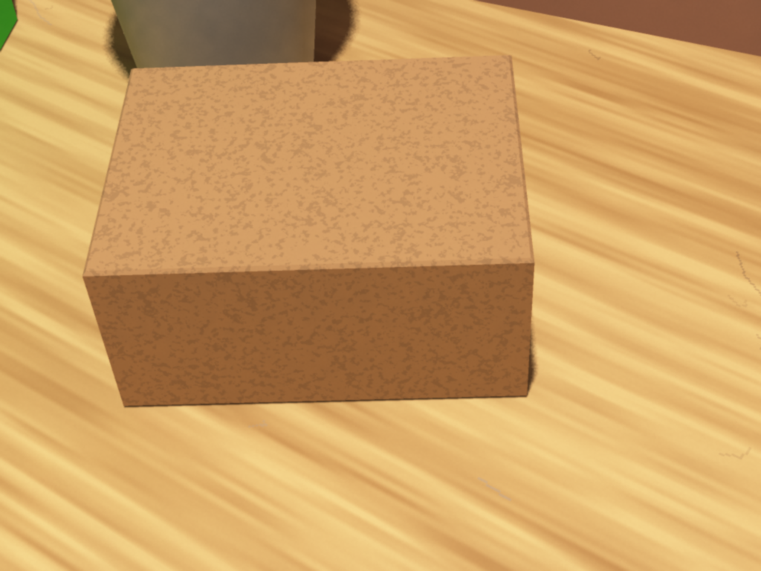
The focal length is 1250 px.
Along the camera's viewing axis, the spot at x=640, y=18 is 15.5 inches out.
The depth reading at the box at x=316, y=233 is 10.7 inches.
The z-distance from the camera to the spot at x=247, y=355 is 11.3 inches.
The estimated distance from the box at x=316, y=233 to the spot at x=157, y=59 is 4.3 inches.
